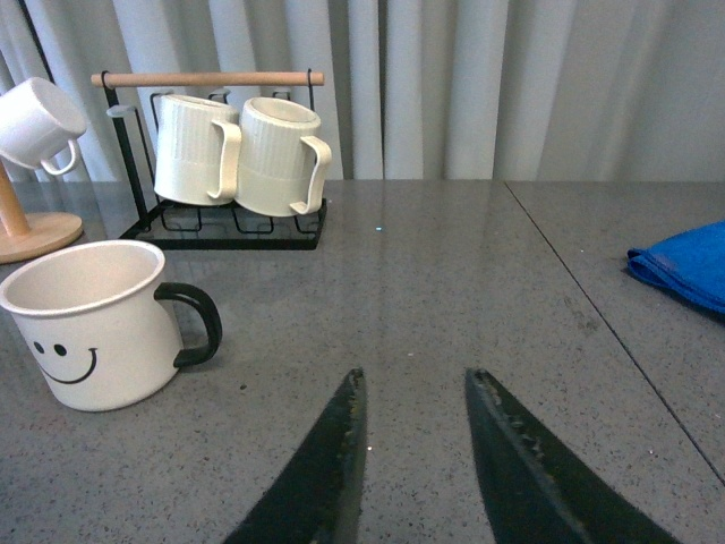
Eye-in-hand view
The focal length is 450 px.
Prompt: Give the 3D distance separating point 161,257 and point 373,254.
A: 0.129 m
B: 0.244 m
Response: B: 0.244 m

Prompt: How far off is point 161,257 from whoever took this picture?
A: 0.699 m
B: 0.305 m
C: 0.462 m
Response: B: 0.305 m

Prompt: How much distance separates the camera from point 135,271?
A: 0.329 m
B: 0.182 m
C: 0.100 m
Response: A: 0.329 m

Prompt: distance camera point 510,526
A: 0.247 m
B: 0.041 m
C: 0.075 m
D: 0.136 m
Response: C: 0.075 m

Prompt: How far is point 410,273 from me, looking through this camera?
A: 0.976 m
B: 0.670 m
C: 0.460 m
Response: C: 0.460 m

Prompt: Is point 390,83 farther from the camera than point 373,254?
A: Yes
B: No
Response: A: Yes

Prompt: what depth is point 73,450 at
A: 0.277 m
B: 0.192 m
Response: A: 0.277 m

